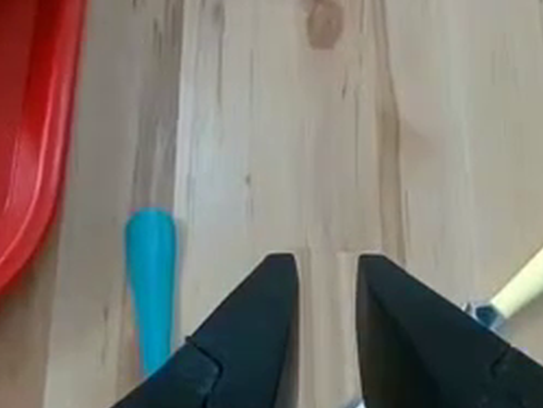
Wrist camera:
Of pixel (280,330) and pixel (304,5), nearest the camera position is pixel (280,330).
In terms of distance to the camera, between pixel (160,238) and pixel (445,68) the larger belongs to pixel (445,68).
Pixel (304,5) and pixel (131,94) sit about 91 mm from each other.
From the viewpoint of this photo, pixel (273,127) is 306 mm away.
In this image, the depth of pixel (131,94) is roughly 299 mm.
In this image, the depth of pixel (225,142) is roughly 300 mm.
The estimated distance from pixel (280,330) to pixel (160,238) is 206 mm.
